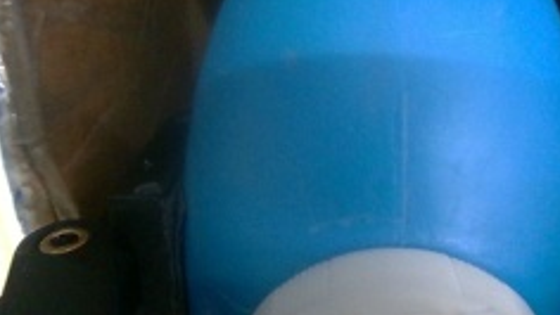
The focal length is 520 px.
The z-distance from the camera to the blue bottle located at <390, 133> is 6.7 cm.
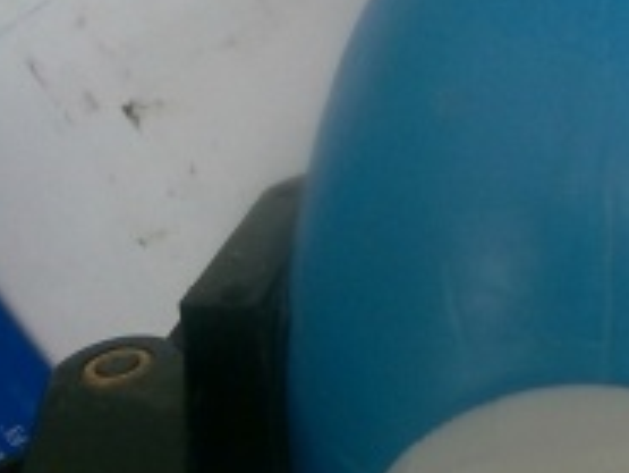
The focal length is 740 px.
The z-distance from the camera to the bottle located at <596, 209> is 6.5 cm.
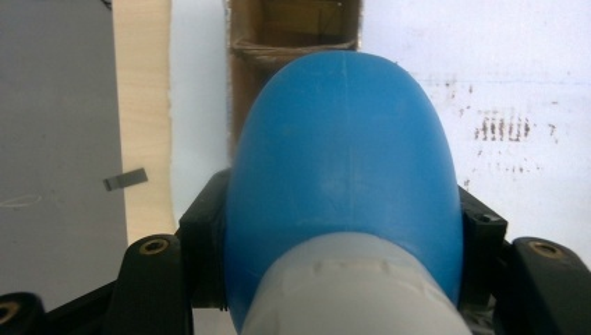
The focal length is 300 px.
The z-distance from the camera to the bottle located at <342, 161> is 7.0 cm.
